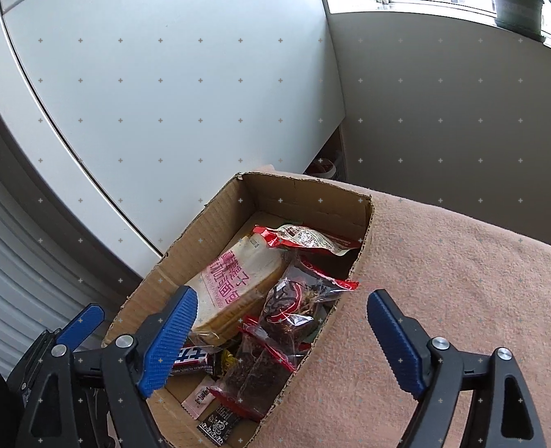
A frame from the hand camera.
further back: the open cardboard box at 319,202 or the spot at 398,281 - the open cardboard box at 319,202
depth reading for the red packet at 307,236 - 21.3 cm
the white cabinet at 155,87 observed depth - 24.0 cm
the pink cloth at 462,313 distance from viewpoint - 17.5 cm
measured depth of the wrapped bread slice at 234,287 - 20.0 cm
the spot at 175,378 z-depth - 20.4 cm
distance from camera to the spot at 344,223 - 25.6 cm
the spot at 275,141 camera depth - 45.6 cm
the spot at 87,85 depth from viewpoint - 17.2 cm
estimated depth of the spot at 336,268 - 24.3 cm
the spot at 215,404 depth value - 17.9 cm
